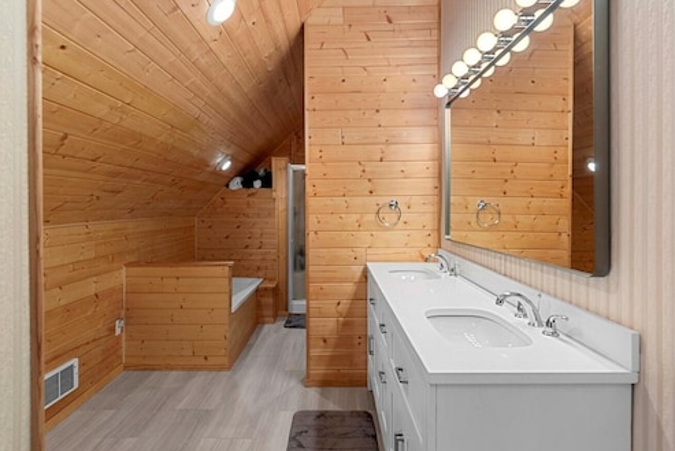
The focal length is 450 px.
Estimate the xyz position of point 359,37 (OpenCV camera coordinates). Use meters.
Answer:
(0.15, -1.30, 3.03)

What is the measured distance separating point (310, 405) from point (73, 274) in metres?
1.68

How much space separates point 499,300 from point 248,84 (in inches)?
85.6

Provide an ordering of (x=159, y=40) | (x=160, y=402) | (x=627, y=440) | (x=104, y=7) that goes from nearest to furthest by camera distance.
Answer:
(x=627, y=440), (x=104, y=7), (x=159, y=40), (x=160, y=402)

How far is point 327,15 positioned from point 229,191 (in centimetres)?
268

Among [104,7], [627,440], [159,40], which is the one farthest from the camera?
[159,40]

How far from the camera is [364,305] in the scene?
3131 millimetres

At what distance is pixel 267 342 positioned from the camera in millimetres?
4132

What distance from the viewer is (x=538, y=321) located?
1503 mm

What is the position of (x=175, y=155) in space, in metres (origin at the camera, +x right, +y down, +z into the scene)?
(-1.15, -0.50, 3.14)

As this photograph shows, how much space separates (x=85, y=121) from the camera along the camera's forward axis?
1.99m

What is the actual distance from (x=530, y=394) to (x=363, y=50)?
2542 millimetres

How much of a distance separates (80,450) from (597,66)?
9.19 feet

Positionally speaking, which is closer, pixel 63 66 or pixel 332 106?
pixel 63 66

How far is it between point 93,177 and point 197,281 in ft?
3.85

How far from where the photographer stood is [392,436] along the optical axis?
187 centimetres

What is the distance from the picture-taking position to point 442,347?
4.09ft

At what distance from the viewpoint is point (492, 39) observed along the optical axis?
194cm

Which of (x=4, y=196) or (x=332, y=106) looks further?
(x=332, y=106)

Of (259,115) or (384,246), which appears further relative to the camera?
(259,115)

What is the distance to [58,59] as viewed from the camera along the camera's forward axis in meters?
1.54

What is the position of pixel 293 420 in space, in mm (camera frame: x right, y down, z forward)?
(-252, 1112, 2620)

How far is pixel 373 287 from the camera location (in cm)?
261
